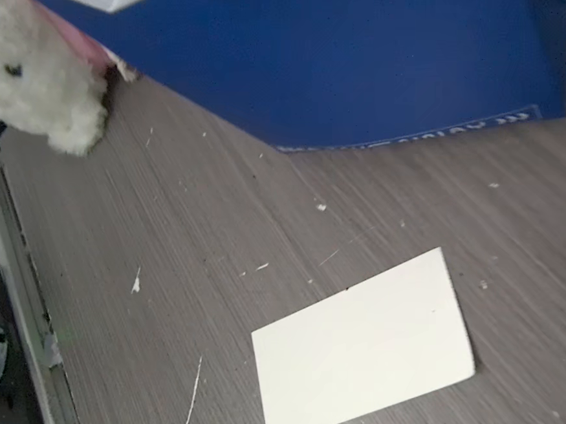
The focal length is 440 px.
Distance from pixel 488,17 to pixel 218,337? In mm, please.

251mm

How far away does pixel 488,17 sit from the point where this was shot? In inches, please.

6.1in

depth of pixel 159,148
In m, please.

0.423m

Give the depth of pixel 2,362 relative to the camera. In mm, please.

443mm

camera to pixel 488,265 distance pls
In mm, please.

212mm

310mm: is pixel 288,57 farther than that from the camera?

Nope

